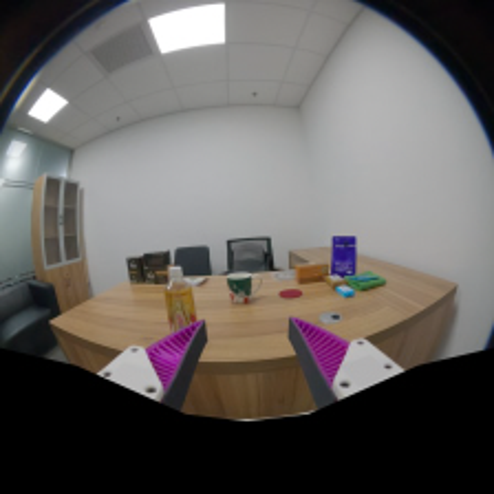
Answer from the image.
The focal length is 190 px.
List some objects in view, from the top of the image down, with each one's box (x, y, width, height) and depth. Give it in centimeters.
black office chair: [227, 236, 49, 35]; 168.9 cm
purple box: [331, 236, 26, 42]; 80.6 cm
black office chair: [174, 245, 38, 31]; 189.5 cm
black box: [143, 251, 27, 33]; 90.2 cm
black box: [126, 256, 17, 26]; 90.5 cm
orange-brown box: [296, 265, 33, 19]; 81.0 cm
yellow drink bottle: [165, 267, 31, 66]; 37.6 cm
green mug: [227, 271, 35, 33]; 63.2 cm

